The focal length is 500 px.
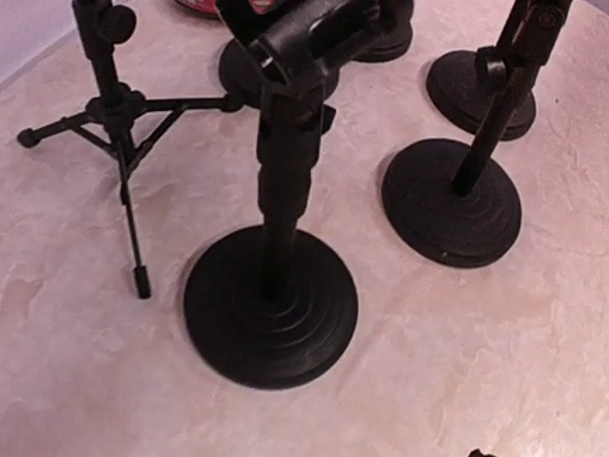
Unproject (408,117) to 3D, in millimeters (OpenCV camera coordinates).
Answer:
(93, -98, 430)

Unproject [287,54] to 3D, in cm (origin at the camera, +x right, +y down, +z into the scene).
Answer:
(-0.4, -4.6, 12.5)

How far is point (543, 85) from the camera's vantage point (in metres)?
0.486

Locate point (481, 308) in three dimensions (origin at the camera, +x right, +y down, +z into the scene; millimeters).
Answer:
(127, 56, 338)

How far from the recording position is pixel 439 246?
34.6cm

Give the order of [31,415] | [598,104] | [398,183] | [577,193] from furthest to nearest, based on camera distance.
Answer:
1. [598,104]
2. [577,193]
3. [398,183]
4. [31,415]

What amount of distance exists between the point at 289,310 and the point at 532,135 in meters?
0.300

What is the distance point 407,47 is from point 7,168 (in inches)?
15.55

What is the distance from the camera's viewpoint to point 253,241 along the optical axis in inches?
13.17

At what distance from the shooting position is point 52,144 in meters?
0.377

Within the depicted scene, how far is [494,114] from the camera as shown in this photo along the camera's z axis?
29.5 cm

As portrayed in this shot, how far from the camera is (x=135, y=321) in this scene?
30.6 cm

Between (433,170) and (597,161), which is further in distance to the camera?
(597,161)

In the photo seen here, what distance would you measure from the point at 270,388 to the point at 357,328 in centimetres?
7.0

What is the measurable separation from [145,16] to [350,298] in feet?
1.223

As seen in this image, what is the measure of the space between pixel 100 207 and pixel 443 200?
0.840 ft

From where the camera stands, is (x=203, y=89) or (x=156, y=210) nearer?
(x=156, y=210)

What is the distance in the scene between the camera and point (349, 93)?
438 millimetres

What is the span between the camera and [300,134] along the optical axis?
173mm

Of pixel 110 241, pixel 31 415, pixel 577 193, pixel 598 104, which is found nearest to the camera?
pixel 31 415

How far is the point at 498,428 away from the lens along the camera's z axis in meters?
0.293

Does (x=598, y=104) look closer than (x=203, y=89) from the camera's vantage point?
No

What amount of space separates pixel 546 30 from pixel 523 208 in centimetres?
18.7
